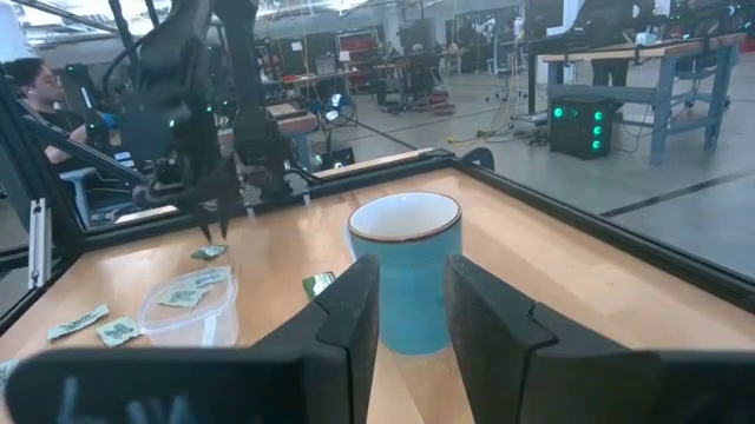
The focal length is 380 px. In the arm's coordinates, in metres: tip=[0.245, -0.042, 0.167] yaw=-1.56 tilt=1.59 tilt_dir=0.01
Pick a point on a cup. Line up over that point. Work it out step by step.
Cup: at (405, 225)
Where the gripper would land: below the picture
Offset right in the picture ≈ 0.003 m
Offset up in the picture ≈ 0.182 m
Picture right, in the arm's axes = (cos(yaw), sin(yaw)) = (cos(-1.56), sin(-1.56)) = (0.011, -1.000)
Picture up, in the arm's axes = (-sin(yaw), cos(yaw)) = (1.000, 0.011)
Move = offset right × picture right + offset up × picture up = 0.003 × (0.011, -1.000) + 0.182 × (1.000, 0.011) = (0.182, -0.001) m
New position = tip + move = (0.245, -0.042) + (0.182, -0.001) = (0.427, -0.043) m
Distance to move = √(0.182² + (-0.001)²) = 0.182 m
Lined up before moving (within 0.02 m)? 0.182 ≥ 0.02, so no
